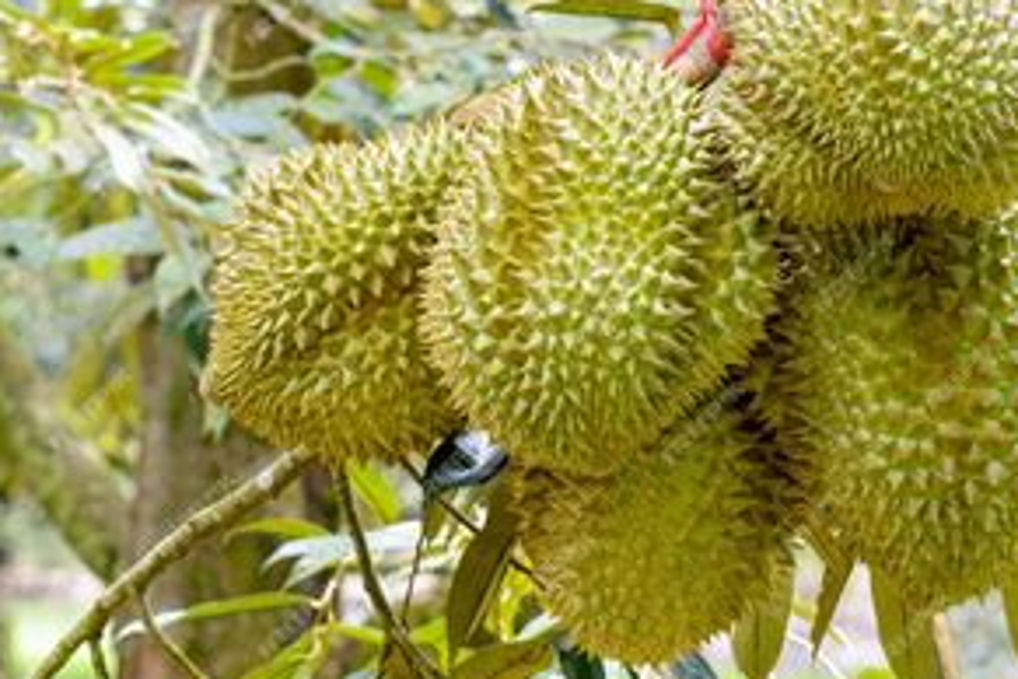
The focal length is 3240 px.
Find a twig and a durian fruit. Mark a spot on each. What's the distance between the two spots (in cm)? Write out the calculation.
Twig: at (96, 628), depth ≈ 194.1 cm
Durian fruit: at (592, 267), depth ≈ 182.8 cm
Offset across the image ≈ 36.7 cm
Depth offset = 194.1 - 182.8 = 11.3 cm
Total distance = √(offset across the image² + depth offset²) = √(36.7² + 11.3²) = 38.4 cm
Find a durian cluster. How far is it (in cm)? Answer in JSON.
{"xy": [732, 292], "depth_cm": 182.7}
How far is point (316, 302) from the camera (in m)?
1.934
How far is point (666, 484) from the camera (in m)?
1.866
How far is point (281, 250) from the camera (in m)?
1.975
